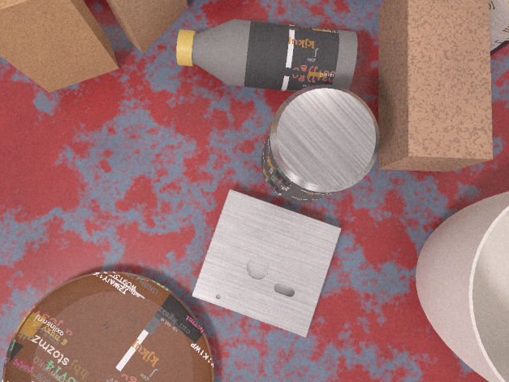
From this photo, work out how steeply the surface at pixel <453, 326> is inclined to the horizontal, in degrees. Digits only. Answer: 88
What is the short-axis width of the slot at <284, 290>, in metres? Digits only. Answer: 0.008
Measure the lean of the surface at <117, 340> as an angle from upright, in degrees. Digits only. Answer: 90
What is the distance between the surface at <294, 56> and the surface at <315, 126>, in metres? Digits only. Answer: 0.091
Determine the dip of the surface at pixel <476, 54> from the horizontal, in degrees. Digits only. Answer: 0
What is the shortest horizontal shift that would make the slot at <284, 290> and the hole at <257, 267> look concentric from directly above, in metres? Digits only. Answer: 0.029
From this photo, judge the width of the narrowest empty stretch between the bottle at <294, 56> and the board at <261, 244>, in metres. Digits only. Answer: 0.091
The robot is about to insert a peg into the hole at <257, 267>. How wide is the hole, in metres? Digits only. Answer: 0.020
